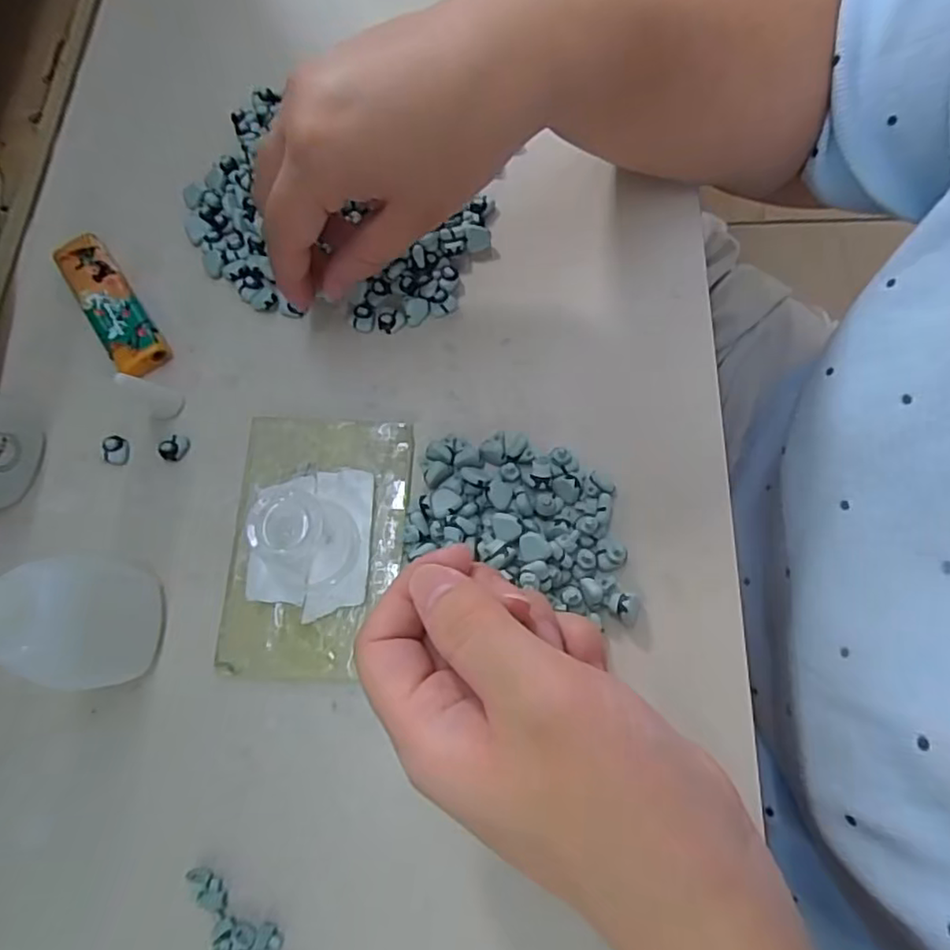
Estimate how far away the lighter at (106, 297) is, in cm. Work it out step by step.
Endpoints: (73, 238), (151, 373)
Actual span ≈ 7.2 cm
Span in the image = √((151 - 73)² + (373 - 238)²) = 156 px
Focal length ≈ 630 px
Depth = focal length × actual span / span in the image = 630 × 7.2 / 156 = 29.1 cm
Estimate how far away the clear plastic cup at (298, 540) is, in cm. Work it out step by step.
Endpoints: (246, 535), (359, 535)
Actual span ≈ 4.3 cm
Span in the image = 359 - 246 = 113 px
Depth = focal length × actual span / span in the image = 630 × 4.3 / 113 = 24.0 cm
